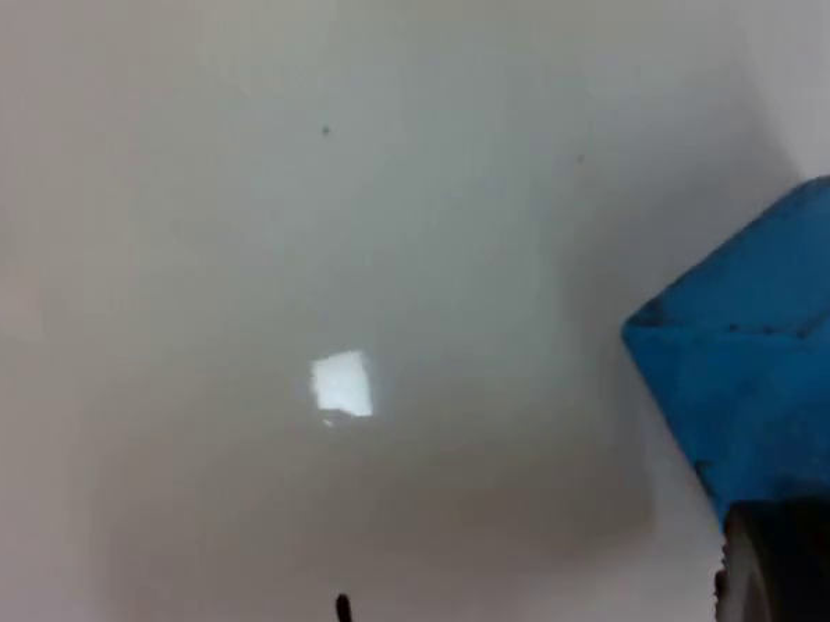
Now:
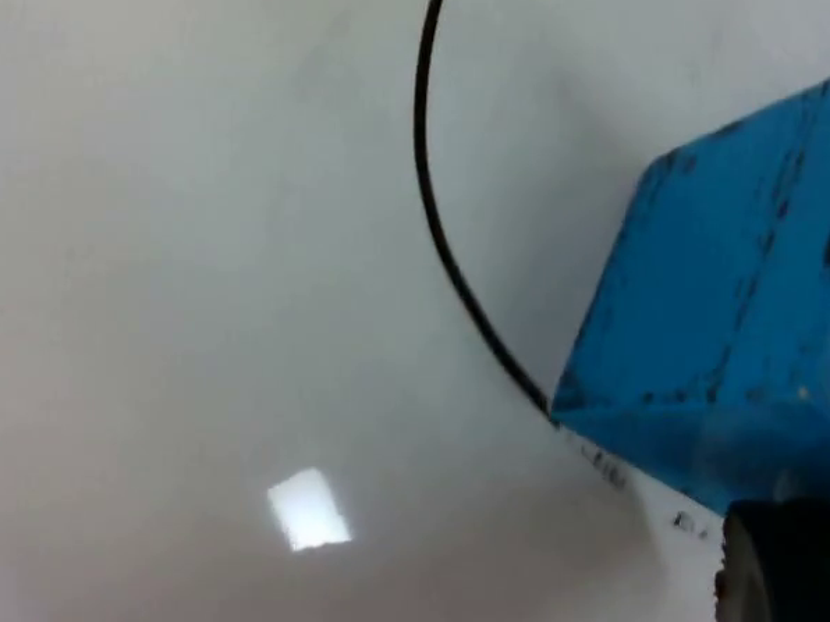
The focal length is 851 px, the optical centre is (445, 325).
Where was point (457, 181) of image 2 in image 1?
out of view
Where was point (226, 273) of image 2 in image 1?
out of view
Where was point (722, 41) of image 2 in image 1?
out of view
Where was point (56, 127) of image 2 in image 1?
out of view
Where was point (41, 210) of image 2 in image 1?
out of view
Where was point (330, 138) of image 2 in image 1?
out of view
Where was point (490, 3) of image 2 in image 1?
out of view
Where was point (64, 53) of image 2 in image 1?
out of view
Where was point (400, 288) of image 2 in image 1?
out of view
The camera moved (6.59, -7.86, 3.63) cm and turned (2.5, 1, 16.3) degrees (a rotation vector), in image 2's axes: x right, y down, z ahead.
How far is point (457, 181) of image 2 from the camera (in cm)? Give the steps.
Match in image 1: out of view, so can't triangulate
Depth ≈ 14.2 cm
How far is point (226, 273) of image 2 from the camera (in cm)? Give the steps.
Match in image 1: out of view, so can't triangulate
Depth ≈ 12.3 cm
